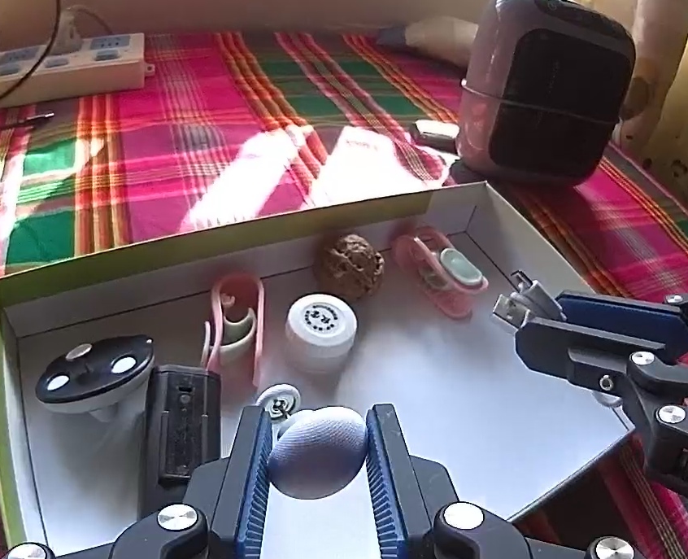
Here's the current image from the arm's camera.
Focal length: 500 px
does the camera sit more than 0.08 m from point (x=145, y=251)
yep
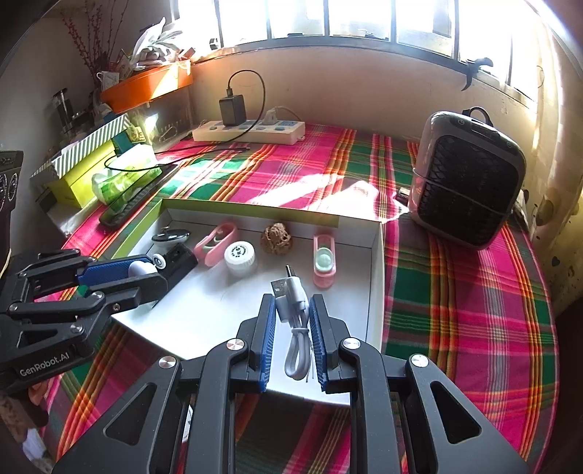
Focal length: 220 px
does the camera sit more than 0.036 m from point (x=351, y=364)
yep
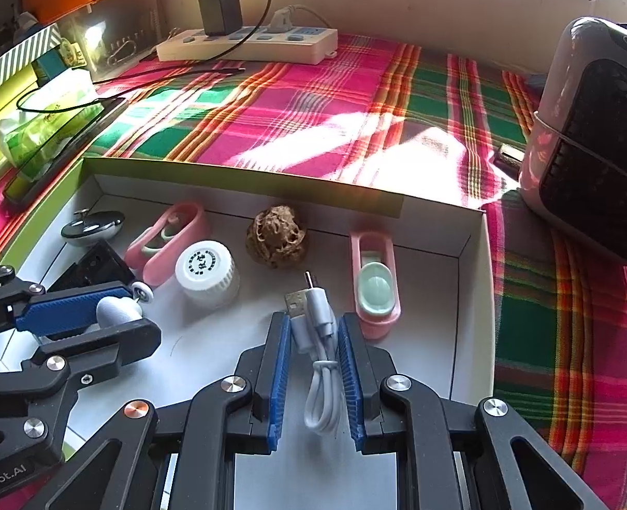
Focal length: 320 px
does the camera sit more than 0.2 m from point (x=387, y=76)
yep
